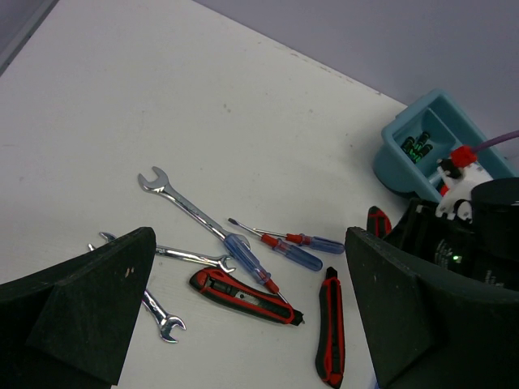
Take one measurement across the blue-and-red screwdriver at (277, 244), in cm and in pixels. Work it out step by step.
Real span ~ 15.5 cm
Edges: (229, 220), (321, 266)
Span in the image = sqrt((321 - 229)**2 + (266 - 220)**2) = 103 px
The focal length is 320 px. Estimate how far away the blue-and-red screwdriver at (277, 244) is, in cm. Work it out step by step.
Distance = focal length * real span / span in the image = 320 * 15.5 / 103 = 48.2 cm
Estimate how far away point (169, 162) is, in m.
0.458
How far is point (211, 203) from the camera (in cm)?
45.7
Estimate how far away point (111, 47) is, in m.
0.500
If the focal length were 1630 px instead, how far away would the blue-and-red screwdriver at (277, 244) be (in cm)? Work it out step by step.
Distance = focal length * real span / span in the image = 1630 * 15.5 / 103 = 245.3 cm
